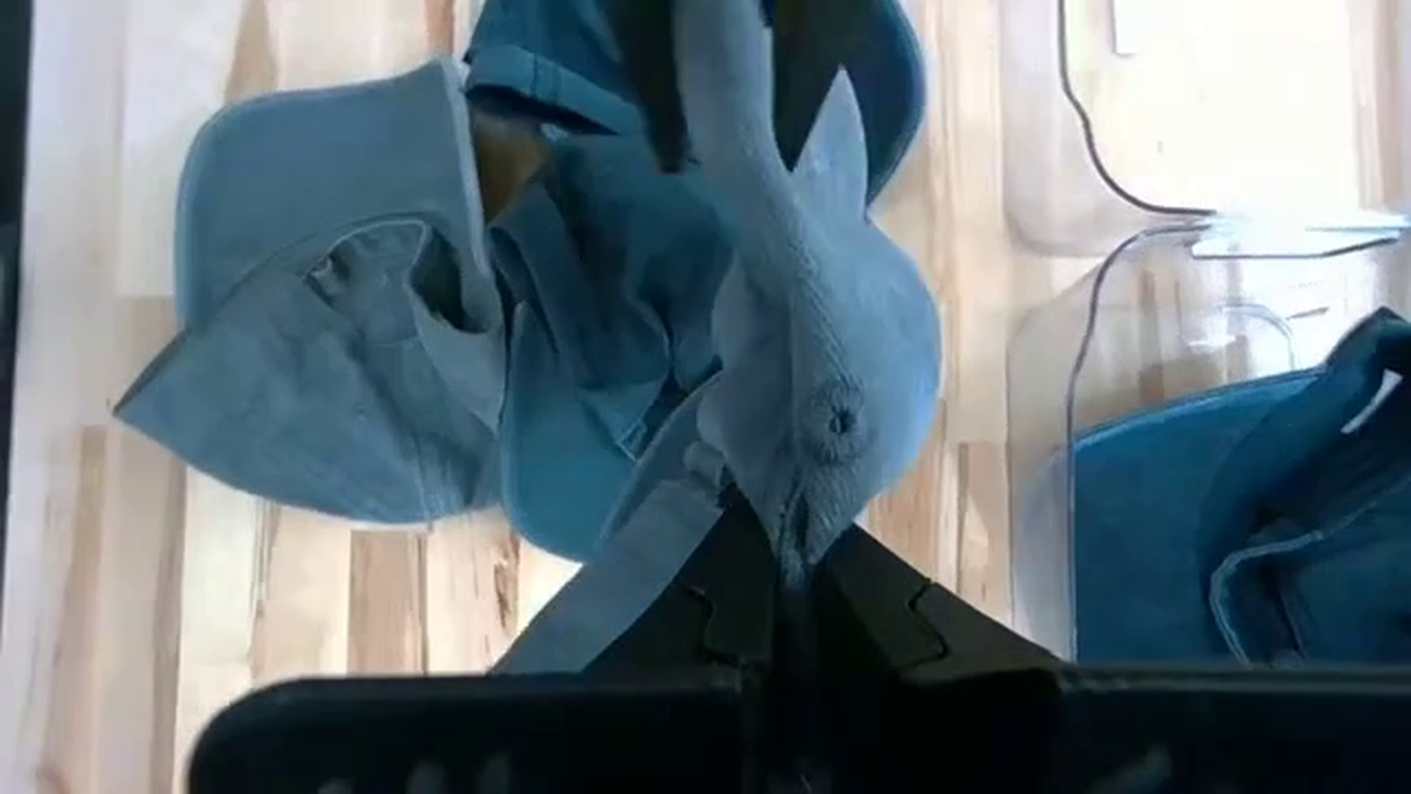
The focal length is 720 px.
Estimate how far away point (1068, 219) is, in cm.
36.8
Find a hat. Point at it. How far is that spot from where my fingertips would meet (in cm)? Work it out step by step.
Where the fingertips would meet: pixel (786, 521), depth ≈ 10.9 cm
Hat: pixel (320, 393), depth ≈ 35.0 cm
Ahead = object depth − fingertip depth = 35.0 − 10.9 = 24.1 cm
Right of the fingertips ≈ -20.6 cm
Down from the fingertips ≈ -2.1 cm
Total distance = √(ahead² + right² + down²) = √(24.1² + (-20.6)² + (-2.1)²) = 31.8 cm
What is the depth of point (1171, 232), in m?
0.37
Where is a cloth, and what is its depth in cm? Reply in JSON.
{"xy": [545, 54], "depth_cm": 35.4}
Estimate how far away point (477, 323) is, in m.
0.30
